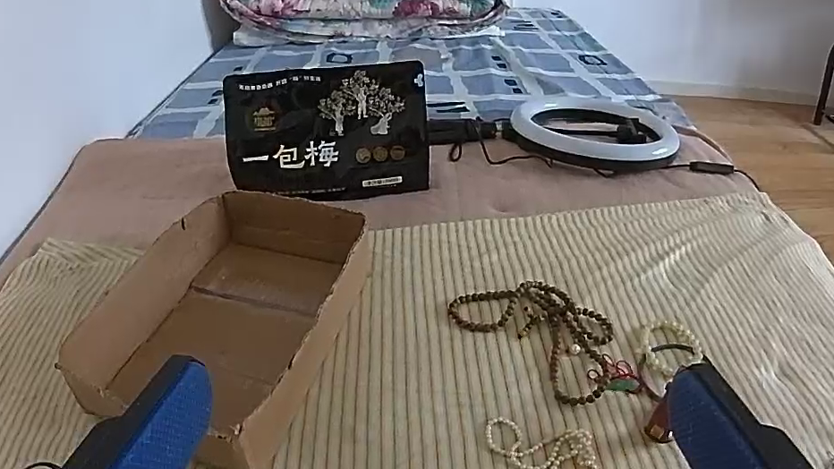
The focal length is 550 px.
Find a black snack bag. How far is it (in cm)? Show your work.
Location: (327, 132)
Endpoints: (227, 140), (427, 126)
Apparent size = √((427 − 227)² + (140 − 126)²) = 200 px
Real size ≈ 23.2 cm
Depth = focal length × real size / apparent size = 550 × 23.2 / 200 = 63.8 cm
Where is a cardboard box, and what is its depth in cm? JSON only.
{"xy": [247, 285], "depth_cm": 48.3}
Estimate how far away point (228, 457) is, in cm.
29.7
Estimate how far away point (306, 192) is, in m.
0.630
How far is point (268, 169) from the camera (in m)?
0.616
